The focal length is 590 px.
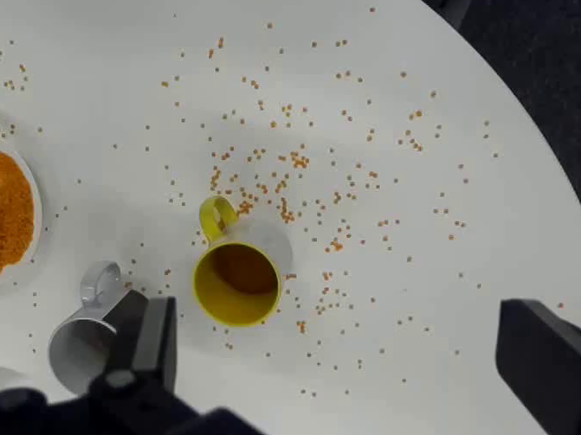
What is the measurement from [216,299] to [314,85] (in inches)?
9.00

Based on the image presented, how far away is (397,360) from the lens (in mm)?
632

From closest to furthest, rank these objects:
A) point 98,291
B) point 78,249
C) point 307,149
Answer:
point 98,291, point 307,149, point 78,249

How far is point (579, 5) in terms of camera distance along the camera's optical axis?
1342 mm

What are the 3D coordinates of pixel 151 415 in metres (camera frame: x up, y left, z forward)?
(-0.035, 0.024, 0.100)

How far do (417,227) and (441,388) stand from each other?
0.572ft

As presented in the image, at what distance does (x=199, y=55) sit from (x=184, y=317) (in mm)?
278

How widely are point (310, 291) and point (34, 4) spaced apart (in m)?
0.411

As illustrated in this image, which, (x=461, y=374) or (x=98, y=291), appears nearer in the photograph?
(x=98, y=291)

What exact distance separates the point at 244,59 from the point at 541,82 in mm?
984

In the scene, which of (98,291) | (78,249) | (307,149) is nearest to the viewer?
(98,291)

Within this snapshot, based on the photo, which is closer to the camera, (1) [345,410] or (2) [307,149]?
(2) [307,149]

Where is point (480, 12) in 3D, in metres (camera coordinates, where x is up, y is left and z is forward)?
(0.438, -0.401, 1.353)

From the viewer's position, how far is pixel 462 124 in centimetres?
58.3

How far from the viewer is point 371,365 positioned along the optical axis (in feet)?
2.086

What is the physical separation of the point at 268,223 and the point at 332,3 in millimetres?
219

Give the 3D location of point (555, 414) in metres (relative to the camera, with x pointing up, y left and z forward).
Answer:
(-0.045, -0.060, 0.141)

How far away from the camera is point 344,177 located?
23.66 inches

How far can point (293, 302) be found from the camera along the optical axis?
2.065 feet

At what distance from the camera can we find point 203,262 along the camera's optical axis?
551 mm

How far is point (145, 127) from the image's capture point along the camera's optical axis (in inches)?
23.86

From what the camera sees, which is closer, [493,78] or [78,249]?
[493,78]

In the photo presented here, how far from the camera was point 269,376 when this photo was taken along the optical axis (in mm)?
648
